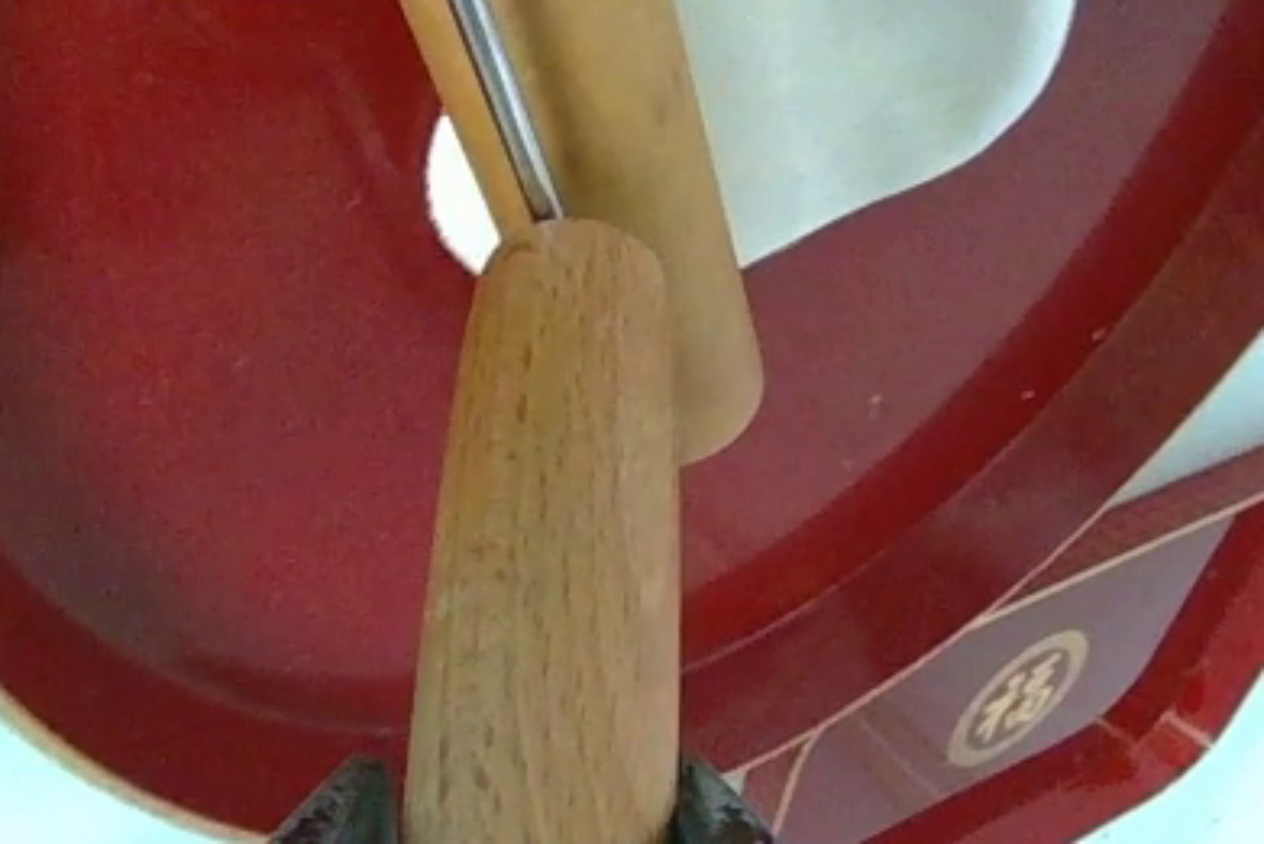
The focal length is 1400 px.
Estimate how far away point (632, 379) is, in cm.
14.8
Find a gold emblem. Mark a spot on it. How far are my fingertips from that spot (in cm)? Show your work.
Where the fingertips would meet: at (520, 777), depth: about 14.9 cm
Gold emblem: at (1032, 683), depth: about 43.1 cm
Ahead = object depth - fingertip depth = 43.1 - 14.9 = 28.2 cm
Right of the fingertips: about 15.8 cm
Down from the fingertips: about 0.4 cm
Straight-line distance = sqrt(ahead^2 + right^2 + down^2) = sqrt(28.2^2 + 15.8^2 + 0.4^2) = 32.3 cm
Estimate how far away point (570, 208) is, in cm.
16.7
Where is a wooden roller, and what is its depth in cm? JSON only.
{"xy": [538, 803], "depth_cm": 11.8}
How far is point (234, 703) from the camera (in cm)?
24.0
